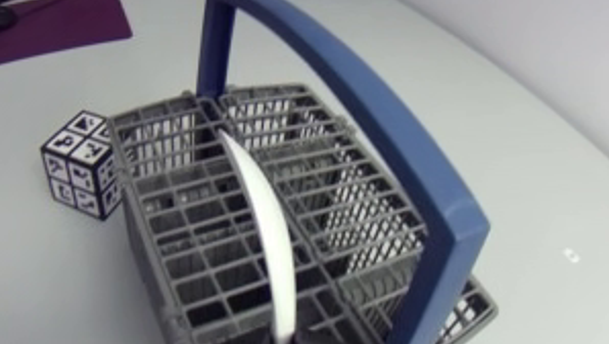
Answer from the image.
Tell which is farther away: the spot at (546, 263) or the spot at (219, 246).
The spot at (546, 263)
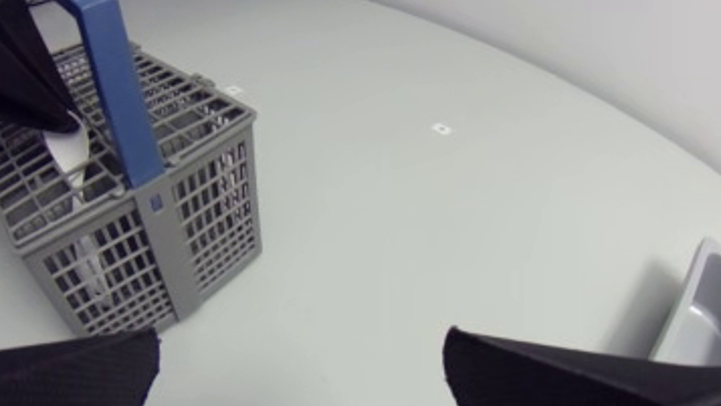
Tell which is farther away: the spot at (661, 217) or the spot at (481, 19).
The spot at (481, 19)
